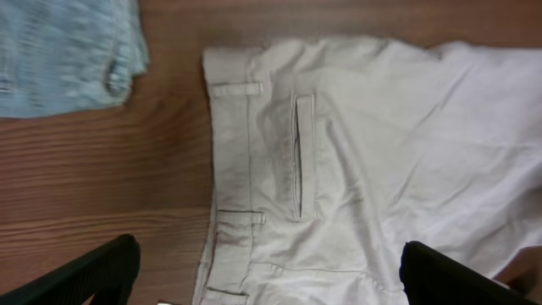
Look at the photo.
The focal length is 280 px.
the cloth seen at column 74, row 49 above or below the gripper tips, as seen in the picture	above
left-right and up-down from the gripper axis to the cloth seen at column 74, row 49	left by 0.172 metres, up by 0.049 metres
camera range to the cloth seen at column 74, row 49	0.236 metres
